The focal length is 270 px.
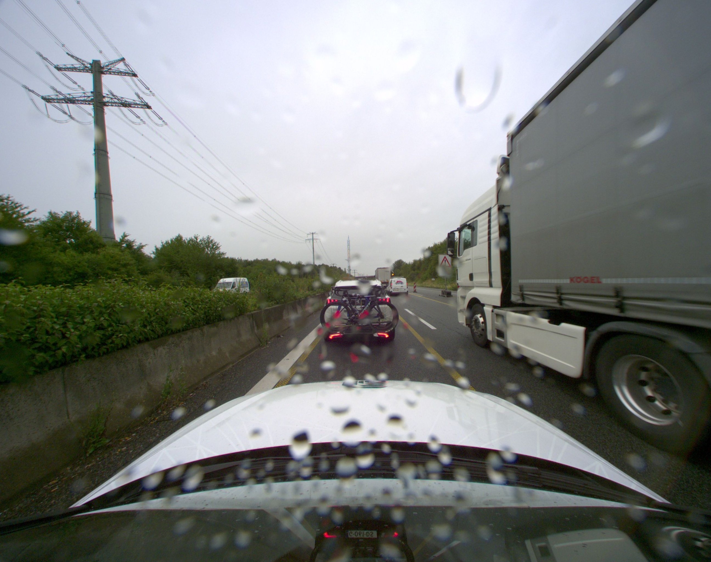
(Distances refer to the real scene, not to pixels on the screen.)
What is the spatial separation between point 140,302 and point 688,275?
17.6ft

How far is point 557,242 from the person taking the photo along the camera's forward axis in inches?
136

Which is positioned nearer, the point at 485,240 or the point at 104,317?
the point at 104,317

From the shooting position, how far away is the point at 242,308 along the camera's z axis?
233 inches

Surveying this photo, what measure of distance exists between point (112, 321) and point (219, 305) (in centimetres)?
198

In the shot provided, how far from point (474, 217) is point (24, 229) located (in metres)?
30.1

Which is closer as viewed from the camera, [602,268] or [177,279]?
[602,268]

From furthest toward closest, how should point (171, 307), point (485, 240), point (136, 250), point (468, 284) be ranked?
point (136, 250)
point (468, 284)
point (485, 240)
point (171, 307)

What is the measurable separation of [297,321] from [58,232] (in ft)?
121

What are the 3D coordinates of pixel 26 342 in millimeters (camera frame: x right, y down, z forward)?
(-2783, 517, 2217)

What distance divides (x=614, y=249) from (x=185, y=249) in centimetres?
4688

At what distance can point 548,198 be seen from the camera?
11.8ft

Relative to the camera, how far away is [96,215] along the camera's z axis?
72.3 meters

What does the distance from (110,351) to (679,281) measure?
5259mm

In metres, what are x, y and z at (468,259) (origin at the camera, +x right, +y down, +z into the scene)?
(2.62, -0.47, 6.49)

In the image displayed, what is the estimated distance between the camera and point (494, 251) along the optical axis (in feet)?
17.1

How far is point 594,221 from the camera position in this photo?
114 inches

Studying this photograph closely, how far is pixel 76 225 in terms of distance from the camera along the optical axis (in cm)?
3003

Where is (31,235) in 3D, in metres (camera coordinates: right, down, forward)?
(-23.42, -3.06, 18.95)

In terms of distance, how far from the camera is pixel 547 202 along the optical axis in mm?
3644

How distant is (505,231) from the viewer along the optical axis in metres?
4.87

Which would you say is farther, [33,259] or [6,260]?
[33,259]

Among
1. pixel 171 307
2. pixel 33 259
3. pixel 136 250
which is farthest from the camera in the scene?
pixel 136 250
